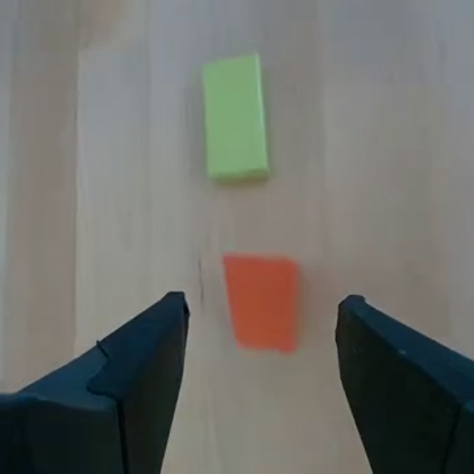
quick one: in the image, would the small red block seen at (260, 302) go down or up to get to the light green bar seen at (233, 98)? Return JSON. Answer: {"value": "up"}
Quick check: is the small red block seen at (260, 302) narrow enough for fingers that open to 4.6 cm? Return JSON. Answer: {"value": true}
